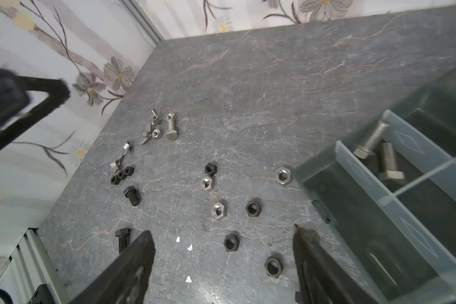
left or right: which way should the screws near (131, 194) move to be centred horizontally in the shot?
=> right
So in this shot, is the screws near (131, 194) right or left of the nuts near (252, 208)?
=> left
